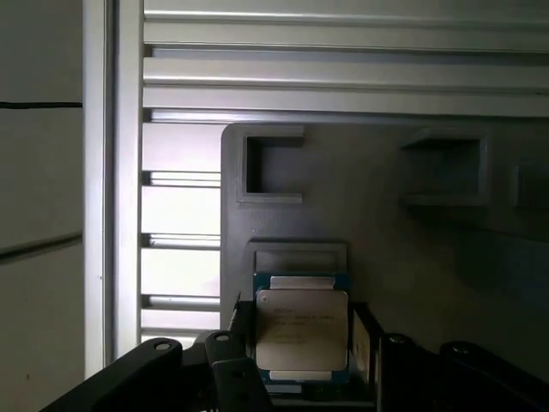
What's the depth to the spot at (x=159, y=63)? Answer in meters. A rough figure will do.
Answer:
0.21m
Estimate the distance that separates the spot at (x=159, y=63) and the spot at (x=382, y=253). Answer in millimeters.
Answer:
181mm
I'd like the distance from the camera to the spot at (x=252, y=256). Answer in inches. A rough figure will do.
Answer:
8in
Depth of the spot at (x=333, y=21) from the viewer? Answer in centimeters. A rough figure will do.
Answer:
21cm
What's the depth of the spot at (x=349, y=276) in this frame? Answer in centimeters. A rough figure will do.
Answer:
16cm
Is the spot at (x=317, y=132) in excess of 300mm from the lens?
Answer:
No
